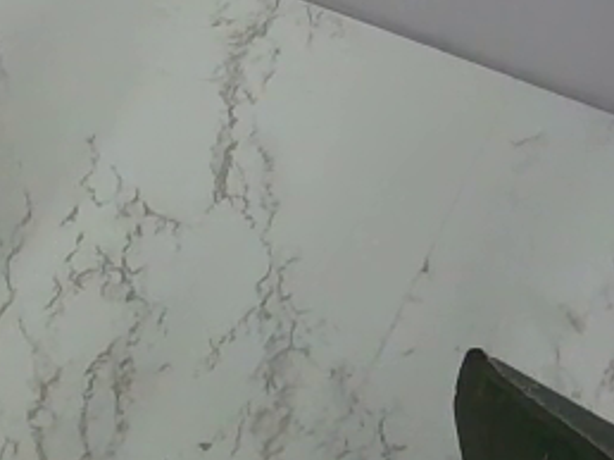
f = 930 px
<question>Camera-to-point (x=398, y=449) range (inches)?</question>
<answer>11.3 inches</answer>
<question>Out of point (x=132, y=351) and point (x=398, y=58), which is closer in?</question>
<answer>point (x=132, y=351)</answer>
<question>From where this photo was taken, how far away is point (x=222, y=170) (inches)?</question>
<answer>13.3 inches</answer>
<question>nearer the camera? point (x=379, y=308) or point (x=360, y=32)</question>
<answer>point (x=379, y=308)</answer>
